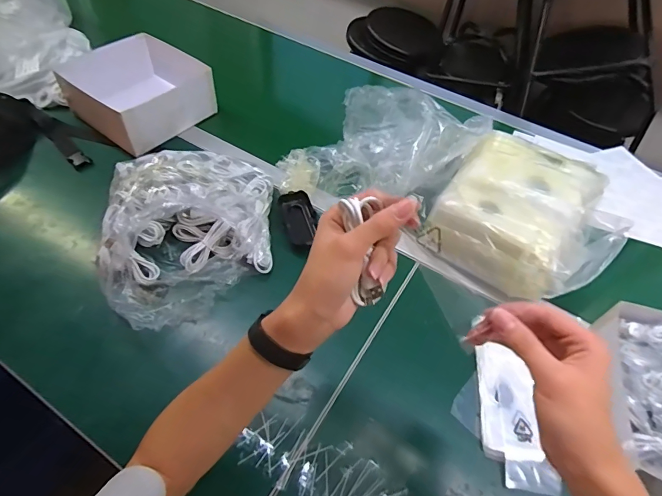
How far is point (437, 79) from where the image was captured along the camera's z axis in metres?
1.55

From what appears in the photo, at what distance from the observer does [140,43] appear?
2.753ft

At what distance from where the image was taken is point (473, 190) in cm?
59.8

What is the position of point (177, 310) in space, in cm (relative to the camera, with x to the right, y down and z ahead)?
(-21.0, 8.5, 56.5)

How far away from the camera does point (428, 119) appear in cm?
61.4

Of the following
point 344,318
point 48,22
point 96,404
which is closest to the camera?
point 344,318

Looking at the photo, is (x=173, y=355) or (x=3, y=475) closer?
(x=173, y=355)

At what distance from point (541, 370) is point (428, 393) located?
0.28m

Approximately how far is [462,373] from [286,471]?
0.822ft

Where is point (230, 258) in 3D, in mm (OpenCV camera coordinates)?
(-143, 16, 589)

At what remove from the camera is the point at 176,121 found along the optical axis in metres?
0.77

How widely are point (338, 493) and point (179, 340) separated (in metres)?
0.27

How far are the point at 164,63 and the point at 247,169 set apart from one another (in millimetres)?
420

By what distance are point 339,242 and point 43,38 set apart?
929 mm

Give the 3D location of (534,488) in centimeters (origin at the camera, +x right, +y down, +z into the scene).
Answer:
(22.8, 26.9, 46.0)

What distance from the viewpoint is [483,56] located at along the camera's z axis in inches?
56.83

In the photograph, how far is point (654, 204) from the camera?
2.440 ft

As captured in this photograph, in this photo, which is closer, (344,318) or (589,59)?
(344,318)

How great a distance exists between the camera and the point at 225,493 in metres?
0.44

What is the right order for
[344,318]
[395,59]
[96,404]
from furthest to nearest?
1. [395,59]
2. [96,404]
3. [344,318]

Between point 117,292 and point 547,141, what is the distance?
835mm

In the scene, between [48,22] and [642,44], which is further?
[642,44]

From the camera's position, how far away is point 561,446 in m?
0.28
